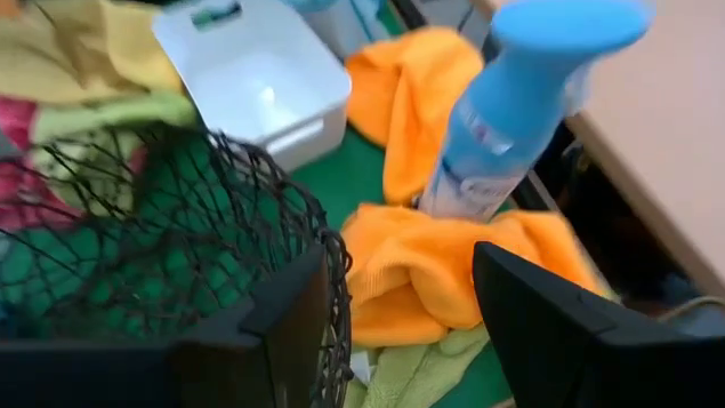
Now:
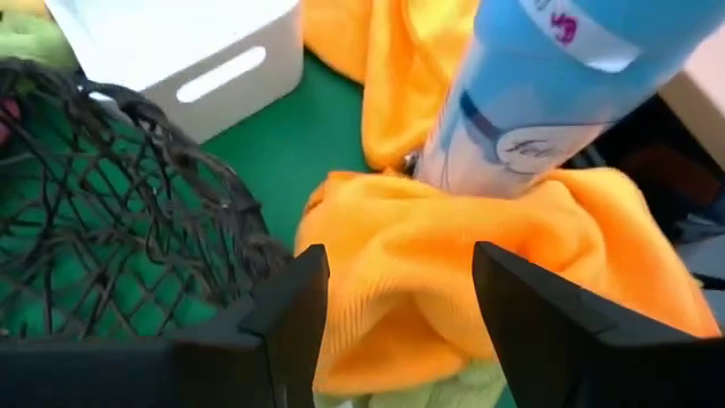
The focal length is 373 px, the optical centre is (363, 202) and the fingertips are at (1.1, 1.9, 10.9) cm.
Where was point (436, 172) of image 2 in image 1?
[430, 205]
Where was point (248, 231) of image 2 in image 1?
[315, 229]
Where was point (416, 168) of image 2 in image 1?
[419, 205]
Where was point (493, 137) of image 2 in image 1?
[459, 181]
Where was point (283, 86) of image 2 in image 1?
[330, 145]
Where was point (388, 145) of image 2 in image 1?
[402, 188]
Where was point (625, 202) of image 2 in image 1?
[556, 232]
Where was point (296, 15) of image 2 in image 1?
[345, 100]
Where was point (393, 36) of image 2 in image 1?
[408, 116]
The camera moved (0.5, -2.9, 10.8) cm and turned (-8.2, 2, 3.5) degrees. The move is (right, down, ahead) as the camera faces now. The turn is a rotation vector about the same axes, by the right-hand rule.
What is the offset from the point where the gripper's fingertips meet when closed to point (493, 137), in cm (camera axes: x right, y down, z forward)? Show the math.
Match in image 1: (459, 181)
Lens distortion: small
With the camera's turn undone = (459, 181) rotated by (8.2, -2, -3.5) degrees = (444, 122)
Shift in x = 444 - 493 = -49 px
Pixels from centre = 444 - 363 = 81 px
Depth = (focal length × move right - pixels from centre × move ahead) / shift = (373 × 0.5 - 81 × 10.8) / (-49) = (186.5 - 874.8) / (-49) = -688.3 / (-49) = 14.0 cm
Right of the camera = (x - centre x) × depth / focal length = (493 - 363) × 14.0 / 373 = 4.9 cm
Down from the camera = (y - centre y) × depth / focal length = (137 - 202) × 14.0 / 373 = -2.4 cm
From the fingertips = (right, down, depth) - fingertips = (4.9, -2.4, 14.0) - (1.1, 1.9, 10.9) = (3.8, -4.3, 3.1) cm
Between the fingers? no
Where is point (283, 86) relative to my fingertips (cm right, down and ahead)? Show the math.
Match in image 1: (330, 145)
Lens distortion: small
With the camera's turn undone = (330, 145) rotated by (8.2, -2, -3.5) degrees = (310, 91)
Shift in x = 310 - 283 = 27 px
Pixels from centre = 310 - 363 = -53 px
Depth = (focal length × move right - pixels from centre × move ahead) / shift = (373 × 0.5 - (-53) × 10.8) / 27 = (186.5 - (-572.4)) / 27 = 758.9 / 27 = 28.1 cm
Right of the camera = (x - centre x) × depth / focal length = (283 - 363) × 28.1 / 373 = -6.0 cm
Down from the camera = (y - centre y) × depth / focal length = (86 - 202) × 28.1 / 373 = -8.7 cm
From the fingertips = (right, down, depth) - fingertips = (-6.0, -8.7, 28.1) - (1.1, 1.9, 10.9) = (-7.1, -10.6, 17.2) cm
Between the fingers? no
